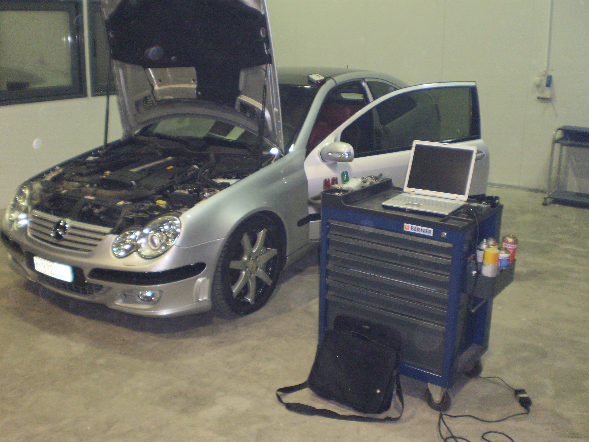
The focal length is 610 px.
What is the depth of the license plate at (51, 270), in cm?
345.4
